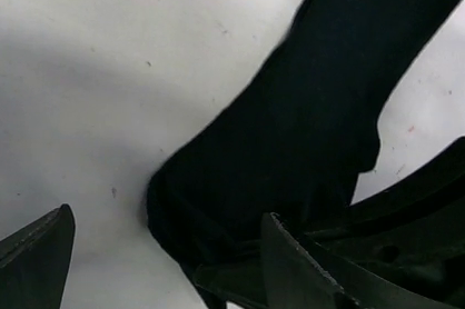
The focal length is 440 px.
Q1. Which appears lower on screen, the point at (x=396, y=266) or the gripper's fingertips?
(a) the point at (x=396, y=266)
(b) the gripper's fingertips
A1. a

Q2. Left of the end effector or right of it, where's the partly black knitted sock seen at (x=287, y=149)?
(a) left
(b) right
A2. b

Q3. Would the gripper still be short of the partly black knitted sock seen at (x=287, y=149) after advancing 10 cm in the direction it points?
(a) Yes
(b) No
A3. b

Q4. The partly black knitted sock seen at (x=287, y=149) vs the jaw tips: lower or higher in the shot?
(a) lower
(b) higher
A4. b

